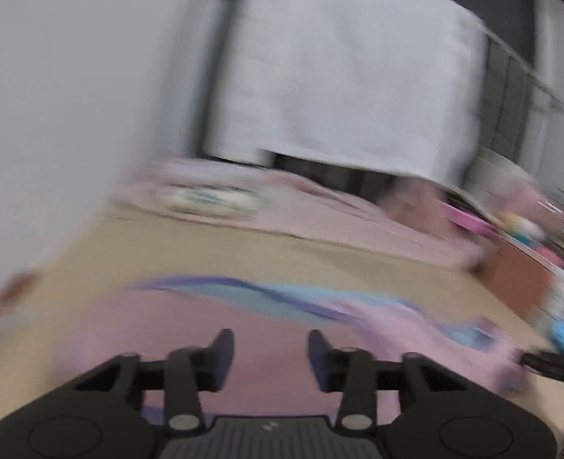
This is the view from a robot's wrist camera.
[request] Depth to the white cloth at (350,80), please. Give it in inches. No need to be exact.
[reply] Around 29 inches.
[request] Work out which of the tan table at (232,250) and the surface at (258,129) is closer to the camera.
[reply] The tan table at (232,250), it seems.
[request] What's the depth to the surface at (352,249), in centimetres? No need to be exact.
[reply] 58 centimetres.
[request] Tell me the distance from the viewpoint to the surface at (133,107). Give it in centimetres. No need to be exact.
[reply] The depth is 49 centimetres.
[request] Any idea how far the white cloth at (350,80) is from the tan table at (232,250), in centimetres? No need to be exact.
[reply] My estimate is 60 centimetres.
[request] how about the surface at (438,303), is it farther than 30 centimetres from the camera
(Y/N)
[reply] Y
